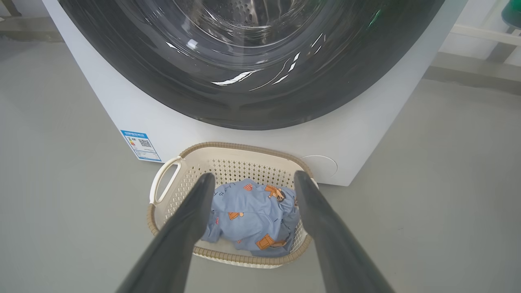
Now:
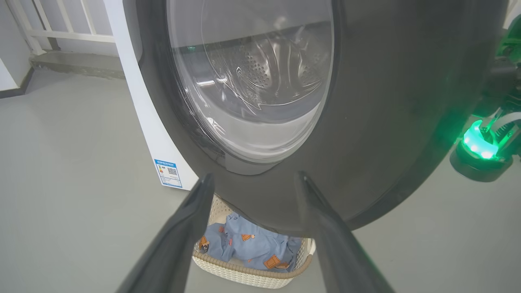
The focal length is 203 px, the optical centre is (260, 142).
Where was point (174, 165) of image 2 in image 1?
[145, 135]
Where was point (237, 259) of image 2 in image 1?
[226, 240]
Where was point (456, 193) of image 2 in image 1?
[472, 149]
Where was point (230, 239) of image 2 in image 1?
[216, 217]
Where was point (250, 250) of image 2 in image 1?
[239, 230]
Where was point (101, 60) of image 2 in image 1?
hidden
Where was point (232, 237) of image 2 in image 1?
[219, 215]
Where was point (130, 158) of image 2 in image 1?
[104, 132]
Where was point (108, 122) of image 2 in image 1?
[77, 92]
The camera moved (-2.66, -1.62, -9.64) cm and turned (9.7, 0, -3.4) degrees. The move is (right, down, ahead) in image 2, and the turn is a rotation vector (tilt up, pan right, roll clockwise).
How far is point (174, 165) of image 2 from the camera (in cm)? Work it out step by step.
Match in image 1: (145, 135)
Lens distortion: small
Corrected for the turn = (145, 135) rotated by (-9.7, 0, 3.4) degrees = (144, 163)
Disparity in x = 144 - 174 = -30 px
Pixels from centre = 144 - 260 = -116 px
Depth = (focal length * move right - pixels from centre * move ahead) / disparity = (203 * (-2.66) - (-116) * (-9.64)) / (-30) = (-539.98 - 1118.24) / (-30) = -1658.22 / (-30) = 55.3 cm
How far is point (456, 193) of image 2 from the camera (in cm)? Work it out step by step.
Match in image 1: (472, 149)
Lens distortion: too large to triangulate
Depth by eye: about 73.2 cm
